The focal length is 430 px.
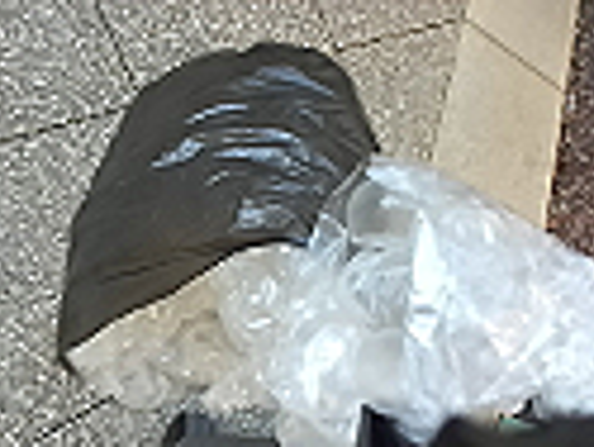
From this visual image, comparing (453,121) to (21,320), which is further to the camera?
(453,121)

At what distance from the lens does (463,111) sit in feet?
4.499

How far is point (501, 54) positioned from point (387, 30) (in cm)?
48.2

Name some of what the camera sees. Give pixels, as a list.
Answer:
- trash bag [230, 154]

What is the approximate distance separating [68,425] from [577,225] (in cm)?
174.7

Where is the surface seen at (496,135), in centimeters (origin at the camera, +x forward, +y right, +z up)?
(142.2, 66.9, 29.5)

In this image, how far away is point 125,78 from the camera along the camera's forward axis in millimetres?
985

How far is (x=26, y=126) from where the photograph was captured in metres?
0.892

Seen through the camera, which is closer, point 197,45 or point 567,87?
point 197,45

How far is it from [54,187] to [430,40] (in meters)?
1.136

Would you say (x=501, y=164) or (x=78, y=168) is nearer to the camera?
(x=78, y=168)

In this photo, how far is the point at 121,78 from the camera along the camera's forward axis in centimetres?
98.3

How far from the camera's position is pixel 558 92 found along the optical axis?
1.594 m

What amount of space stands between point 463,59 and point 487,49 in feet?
0.414

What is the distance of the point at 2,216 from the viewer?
2.774ft

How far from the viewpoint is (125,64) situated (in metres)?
0.985

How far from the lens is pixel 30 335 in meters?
0.839

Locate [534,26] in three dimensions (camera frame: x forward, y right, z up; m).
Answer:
(1.574, 0.885, 0.736)
